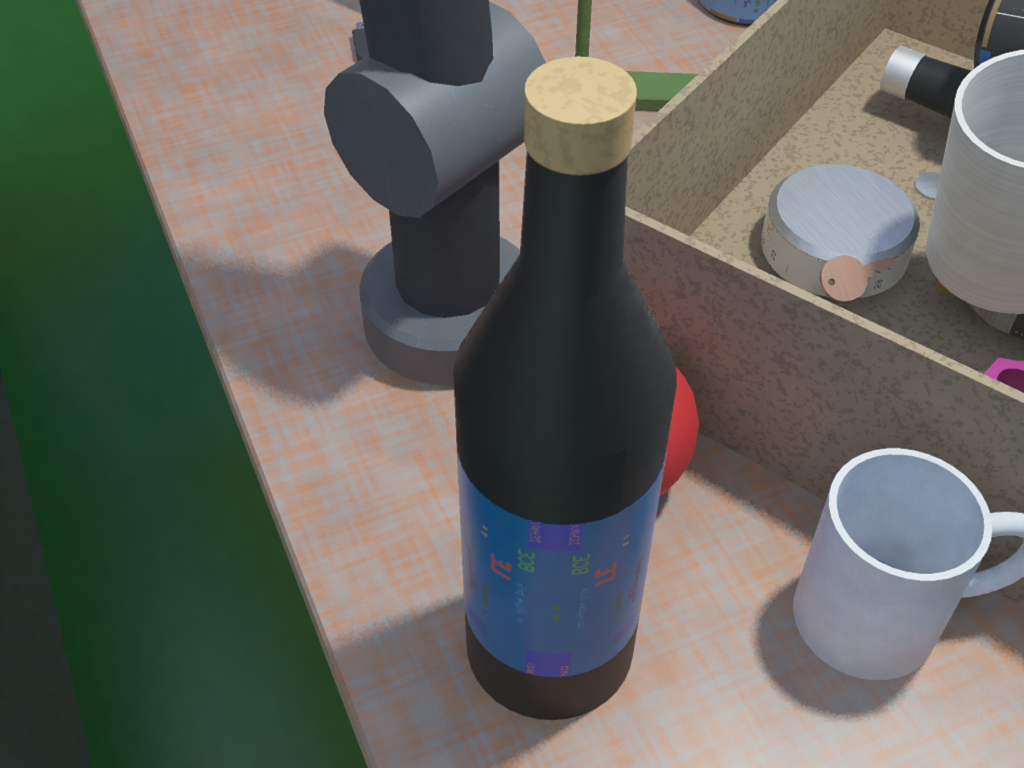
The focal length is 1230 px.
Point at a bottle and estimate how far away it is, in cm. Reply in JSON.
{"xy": [562, 416], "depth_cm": 38.5}
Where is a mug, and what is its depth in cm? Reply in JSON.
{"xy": [903, 533], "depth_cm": 56.0}
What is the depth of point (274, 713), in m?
1.40
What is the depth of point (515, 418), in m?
0.39
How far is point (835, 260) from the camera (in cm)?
66.6
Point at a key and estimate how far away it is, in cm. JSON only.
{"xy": [850, 276], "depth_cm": 66.6}
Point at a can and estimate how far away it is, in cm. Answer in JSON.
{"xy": [838, 225], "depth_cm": 68.5}
